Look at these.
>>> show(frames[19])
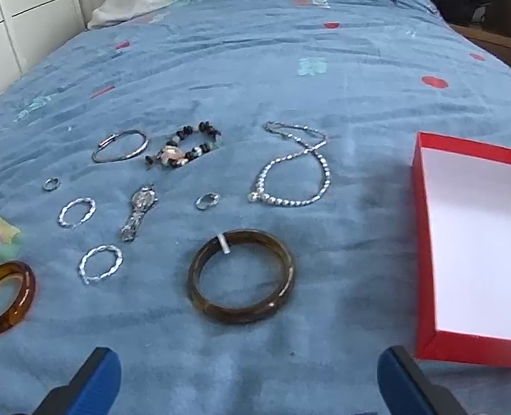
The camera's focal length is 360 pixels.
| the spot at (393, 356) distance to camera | 9.5 cm. |
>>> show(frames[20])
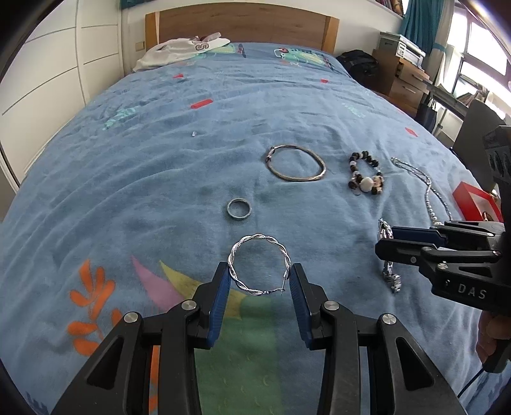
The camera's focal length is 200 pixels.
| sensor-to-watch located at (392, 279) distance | 13.5 cm. |
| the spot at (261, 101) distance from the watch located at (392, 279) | 35.0 cm. |
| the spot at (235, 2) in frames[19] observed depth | 113.1 cm. |
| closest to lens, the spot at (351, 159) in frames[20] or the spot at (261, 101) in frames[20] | The spot at (351, 159) in frames[20]. |
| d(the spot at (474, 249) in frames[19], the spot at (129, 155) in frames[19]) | 35.6 cm. |
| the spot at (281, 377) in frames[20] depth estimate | 9.2 cm. |
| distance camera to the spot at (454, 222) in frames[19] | 26.3 cm. |
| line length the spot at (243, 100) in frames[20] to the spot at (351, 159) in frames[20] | 23.3 cm. |
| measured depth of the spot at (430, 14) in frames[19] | 105.6 cm. |
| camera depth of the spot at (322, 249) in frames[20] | 14.9 cm. |
